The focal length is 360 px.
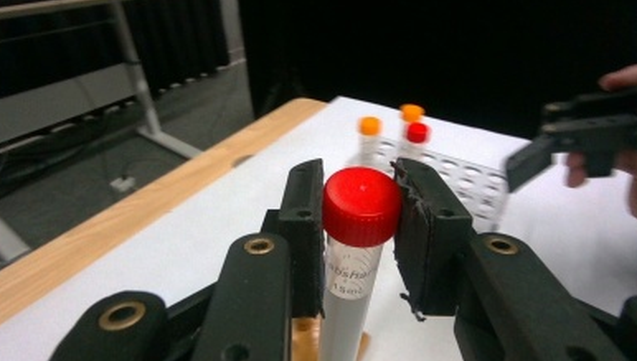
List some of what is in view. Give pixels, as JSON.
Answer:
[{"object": "red-capped tube", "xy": [355, 259]}]

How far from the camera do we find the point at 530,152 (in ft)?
0.764

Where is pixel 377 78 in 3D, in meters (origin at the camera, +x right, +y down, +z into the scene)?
(0.200, -0.349, 1.216)

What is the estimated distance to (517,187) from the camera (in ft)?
0.797

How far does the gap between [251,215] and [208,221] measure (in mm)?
49

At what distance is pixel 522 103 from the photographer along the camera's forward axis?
91.3 centimetres

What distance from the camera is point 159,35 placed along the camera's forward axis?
2.135m

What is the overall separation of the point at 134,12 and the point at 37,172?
3.253ft

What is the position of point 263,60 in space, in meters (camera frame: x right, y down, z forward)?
(-0.231, -0.504, 1.500)

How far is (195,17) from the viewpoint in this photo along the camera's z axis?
2.293m

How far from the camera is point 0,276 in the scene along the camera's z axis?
14.94 inches

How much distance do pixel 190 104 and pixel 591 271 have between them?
217.8 centimetres

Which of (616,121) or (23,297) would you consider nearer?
(616,121)

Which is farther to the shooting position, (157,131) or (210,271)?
(157,131)

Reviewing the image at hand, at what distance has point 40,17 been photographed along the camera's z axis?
161.5 centimetres

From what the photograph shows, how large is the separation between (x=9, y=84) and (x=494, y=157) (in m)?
1.996

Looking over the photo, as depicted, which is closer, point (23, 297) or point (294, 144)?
point (23, 297)

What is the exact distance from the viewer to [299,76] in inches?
60.08
